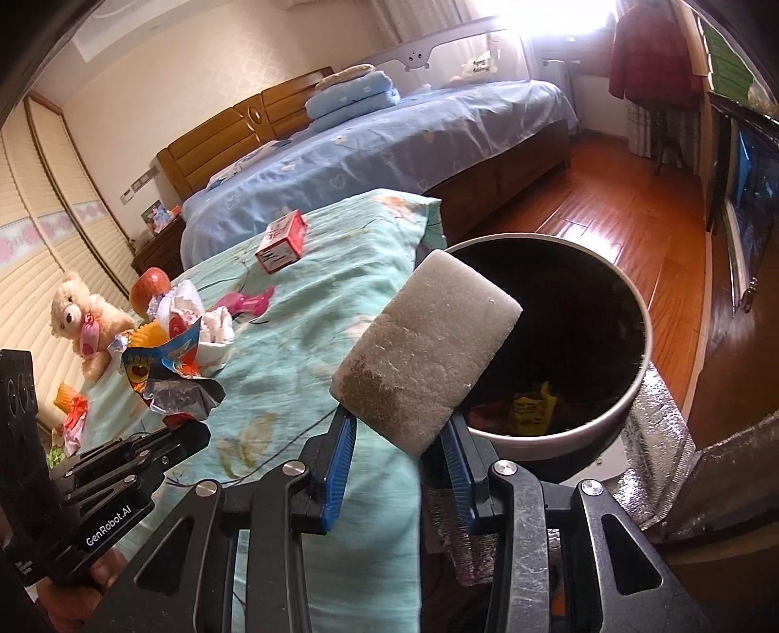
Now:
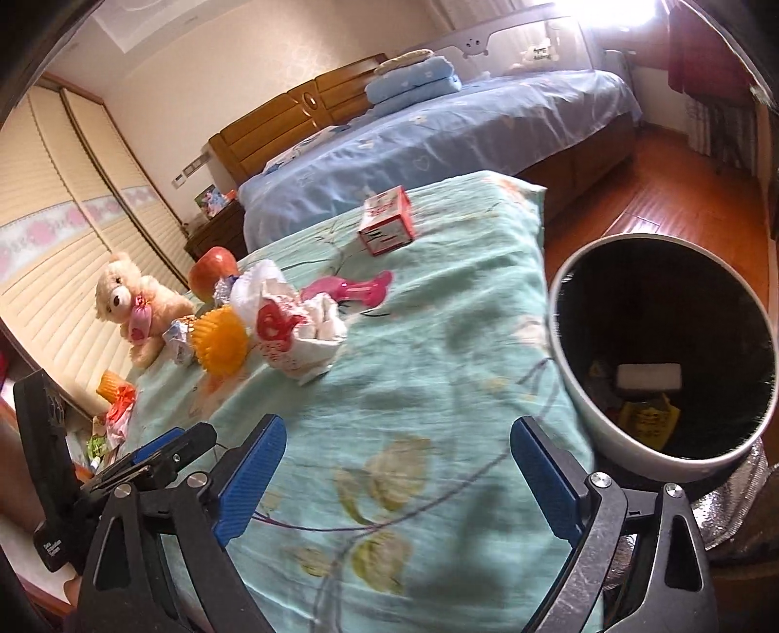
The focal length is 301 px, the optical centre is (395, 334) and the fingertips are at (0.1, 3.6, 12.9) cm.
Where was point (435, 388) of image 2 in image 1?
[286, 376]
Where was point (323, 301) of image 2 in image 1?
[221, 313]
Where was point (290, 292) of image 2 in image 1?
[193, 307]
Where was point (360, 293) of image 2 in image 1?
[251, 305]
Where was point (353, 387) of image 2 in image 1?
[236, 379]
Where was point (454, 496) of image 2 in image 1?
[282, 453]
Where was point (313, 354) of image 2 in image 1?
[208, 354]
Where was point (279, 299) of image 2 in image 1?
[183, 313]
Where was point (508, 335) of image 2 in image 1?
[341, 332]
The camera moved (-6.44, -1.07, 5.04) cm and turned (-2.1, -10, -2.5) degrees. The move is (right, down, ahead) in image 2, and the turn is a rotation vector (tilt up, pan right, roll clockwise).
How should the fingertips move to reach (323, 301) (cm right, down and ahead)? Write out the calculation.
Match in image 1: (221, 313)
Lens distortion: too large to triangulate
Depth ≈ 22.7 cm
Right of the camera ≈ -5.6 cm
Down from the camera ≈ -2.6 cm
From the fingertips = (right, down, depth) − fingertips = (-5.6, -2.6, 22.7) − (0.1, 3.6, 12.9) = (-5.7, -6.2, 9.8) cm
Would the fingertips close on that exact spot? no
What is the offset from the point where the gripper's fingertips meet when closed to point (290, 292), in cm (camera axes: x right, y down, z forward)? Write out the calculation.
Match in image 1: (193, 307)
Lens distortion: too large to triangulate
Depth ≈ 19.4 cm
Right of the camera ≈ -7.1 cm
Down from the camera ≈ -2.8 cm
From the fingertips = (right, down, depth) − fingertips = (-7.1, -2.8, 19.4) − (0.1, 3.6, 12.9) = (-7.2, -6.4, 6.5) cm
Would the fingertips close on that exact spot? no
